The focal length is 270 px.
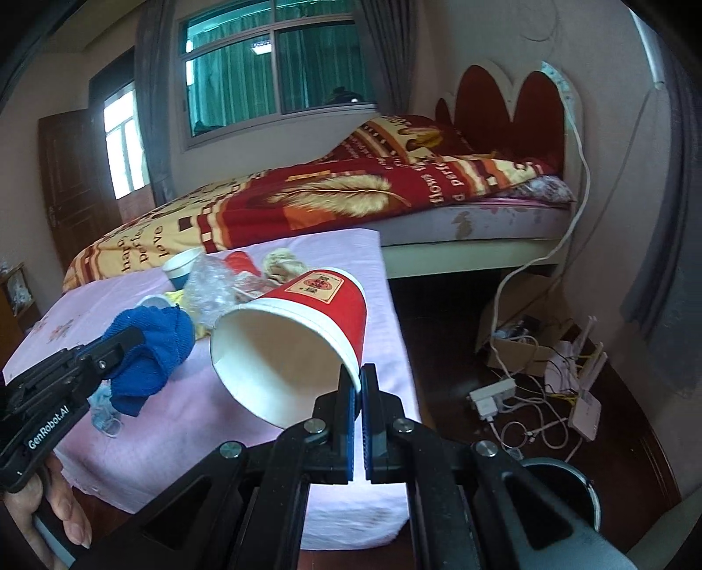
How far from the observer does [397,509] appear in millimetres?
157

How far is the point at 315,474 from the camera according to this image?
0.214 ft

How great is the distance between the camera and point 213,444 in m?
0.18

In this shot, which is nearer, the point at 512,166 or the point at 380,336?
the point at 380,336

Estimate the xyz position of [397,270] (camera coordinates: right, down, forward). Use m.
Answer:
(0.118, -0.089, 0.730)

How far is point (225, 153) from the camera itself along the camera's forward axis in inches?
67.29

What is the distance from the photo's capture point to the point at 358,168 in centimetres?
86.0

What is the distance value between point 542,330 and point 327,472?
3.085 feet

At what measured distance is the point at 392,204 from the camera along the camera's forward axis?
604 mm

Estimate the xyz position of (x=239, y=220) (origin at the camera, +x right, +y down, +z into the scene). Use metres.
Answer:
(-0.283, -0.202, 0.600)

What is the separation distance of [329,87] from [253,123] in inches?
28.37

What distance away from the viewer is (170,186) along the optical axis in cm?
171.0

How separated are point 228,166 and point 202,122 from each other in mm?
543

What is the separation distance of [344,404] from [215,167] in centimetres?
228.6

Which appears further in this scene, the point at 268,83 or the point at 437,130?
the point at 268,83

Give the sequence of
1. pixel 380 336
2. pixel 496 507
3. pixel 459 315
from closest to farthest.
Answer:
pixel 496 507
pixel 380 336
pixel 459 315

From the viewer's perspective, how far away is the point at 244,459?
0.208 ft
